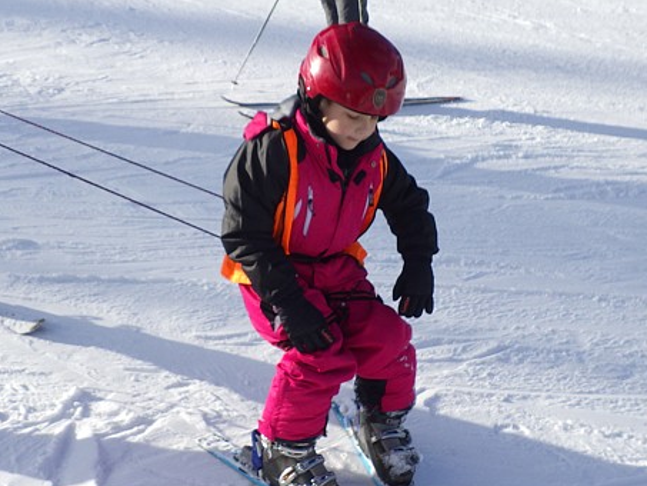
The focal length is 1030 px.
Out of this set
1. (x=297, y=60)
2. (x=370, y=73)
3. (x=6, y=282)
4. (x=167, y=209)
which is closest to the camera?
(x=370, y=73)

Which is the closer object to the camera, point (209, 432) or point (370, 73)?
point (370, 73)

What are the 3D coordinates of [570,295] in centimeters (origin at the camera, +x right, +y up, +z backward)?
(97, -21, -414)

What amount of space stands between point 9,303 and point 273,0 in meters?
6.84

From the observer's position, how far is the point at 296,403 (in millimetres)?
2664

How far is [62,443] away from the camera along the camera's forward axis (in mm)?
2965

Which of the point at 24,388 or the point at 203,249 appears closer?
the point at 24,388

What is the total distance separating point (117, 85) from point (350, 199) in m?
4.87

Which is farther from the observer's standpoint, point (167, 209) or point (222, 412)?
point (167, 209)

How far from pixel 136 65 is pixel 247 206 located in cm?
546

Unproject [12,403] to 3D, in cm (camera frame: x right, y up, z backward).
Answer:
(-98, -51, -317)

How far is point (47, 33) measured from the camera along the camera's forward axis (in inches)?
336

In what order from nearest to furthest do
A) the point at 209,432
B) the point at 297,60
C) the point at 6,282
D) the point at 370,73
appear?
the point at 370,73, the point at 209,432, the point at 6,282, the point at 297,60

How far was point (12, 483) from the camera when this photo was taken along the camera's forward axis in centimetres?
276

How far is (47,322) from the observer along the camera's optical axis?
3767mm

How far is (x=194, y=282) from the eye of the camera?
415 cm

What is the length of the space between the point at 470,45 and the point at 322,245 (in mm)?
6266

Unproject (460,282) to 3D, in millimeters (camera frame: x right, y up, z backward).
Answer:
(558, -161, -4248)

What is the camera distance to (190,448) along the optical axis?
2.99m

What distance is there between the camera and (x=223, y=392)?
3.33 meters

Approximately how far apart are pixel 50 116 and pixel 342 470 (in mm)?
4164

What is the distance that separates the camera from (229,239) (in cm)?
252

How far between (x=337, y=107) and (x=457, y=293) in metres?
1.84
